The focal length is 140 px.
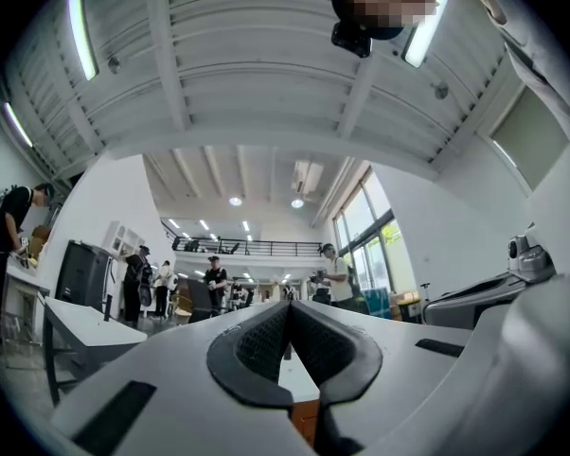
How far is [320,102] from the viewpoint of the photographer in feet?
3.902

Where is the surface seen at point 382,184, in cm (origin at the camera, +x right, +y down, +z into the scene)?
(237.5, -105.4, 299.9)

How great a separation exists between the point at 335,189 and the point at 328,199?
0.573 meters

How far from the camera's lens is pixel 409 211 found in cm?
229.4

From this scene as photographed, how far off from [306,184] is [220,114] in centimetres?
432.4

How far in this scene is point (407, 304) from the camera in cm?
196.1

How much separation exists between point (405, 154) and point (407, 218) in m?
1.380

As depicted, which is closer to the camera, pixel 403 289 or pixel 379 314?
pixel 379 314

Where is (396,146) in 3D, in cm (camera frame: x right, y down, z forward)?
(152.6, -113.3, 151.2)

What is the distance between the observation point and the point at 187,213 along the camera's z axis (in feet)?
19.831

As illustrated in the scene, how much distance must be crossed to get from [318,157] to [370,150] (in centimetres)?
345.8

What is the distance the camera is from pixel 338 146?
1.415 m

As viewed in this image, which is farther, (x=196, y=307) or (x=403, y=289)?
(x=403, y=289)

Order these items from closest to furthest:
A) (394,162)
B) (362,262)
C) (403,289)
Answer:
(394,162)
(403,289)
(362,262)

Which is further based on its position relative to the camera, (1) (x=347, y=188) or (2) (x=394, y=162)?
(1) (x=347, y=188)

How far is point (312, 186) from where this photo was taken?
542.0 cm

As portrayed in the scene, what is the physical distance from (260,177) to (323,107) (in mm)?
4711

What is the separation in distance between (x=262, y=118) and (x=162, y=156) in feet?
18.493

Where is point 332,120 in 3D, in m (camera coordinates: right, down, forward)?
(0.539, -1.218, 1.350)

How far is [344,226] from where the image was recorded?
5364 millimetres

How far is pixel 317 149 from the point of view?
1469 millimetres

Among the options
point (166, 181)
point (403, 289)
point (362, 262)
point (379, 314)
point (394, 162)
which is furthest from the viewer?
point (166, 181)

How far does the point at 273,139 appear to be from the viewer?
1362mm
